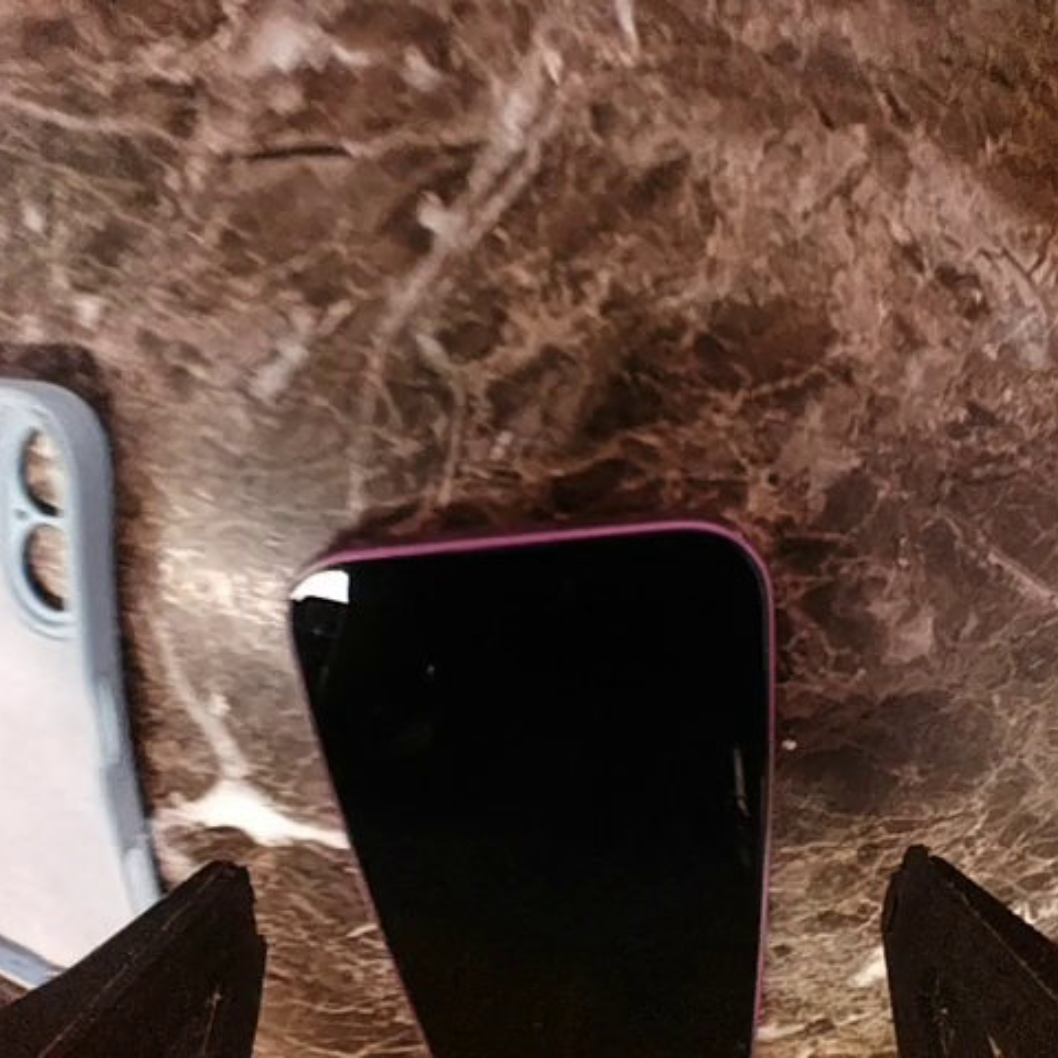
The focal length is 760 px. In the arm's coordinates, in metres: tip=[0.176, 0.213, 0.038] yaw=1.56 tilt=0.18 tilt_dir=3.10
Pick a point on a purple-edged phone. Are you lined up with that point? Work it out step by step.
Purple-edged phone: pixel (541, 706)
Going straight down, the gripper lands at: (574, 824)
Offset right in the picture ≈ -0.004 m
Offset up in the picture ≈ 0.022 m
Picture right, in the arm's axes = (cos(yaw), sin(yaw)) = (cos(1.56), sin(1.56)) = (0.011, 1.000)
Picture up, in the arm's axes = (-sin(yaw), cos(yaw)) = (-1.000, 0.011)
Move = offset right × picture right + offset up × picture up = -0.004 × (0.011, 1.000) + 0.022 × (-1.000, 0.011) = (-0.022, -0.004) m
Goal = tip + move = (0.176, 0.213) + (-0.022, -0.004) = (0.154, 0.209) m
Distance to move = √((-0.022)² + (-0.004)²) = 0.022 m
Lined up (within 0.02 m)? 0.022 ≥ 0.02, so no
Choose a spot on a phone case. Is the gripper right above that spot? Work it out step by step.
Phone case: pixel (12, 781)
Going straight down, the gripper lands at: (574, 824)
Offset right in the picture ≈ -0.121 m
Offset up in the picture ≈ -0.009 m (measured in the arm's xy plane; from this camera angle, the point appears above the landing spot)
Picture right, in the arm's axes = (cos(yaw), sin(yaw)) = (cos(1.56), sin(1.56)) = (0.011, 1.000)
Picture up, in the arm's axes = (-sin(yaw), cos(yaw)) = (-1.000, 0.011)
Move = offset right × picture right + offset up × picture up = -0.121 × (0.011, 1.000) + (-0.009) × (-1.000, 0.011) = (0.008, -0.121) m
Goal = tip + move = (0.176, 0.213) + (0.008, -0.121) = (0.184, 0.092) m
Distance to move = √(0.008² + (-0.121)²) = 0.121 m
Lined up (within 0.02 m)? 0.121 ≥ 0.02, so no
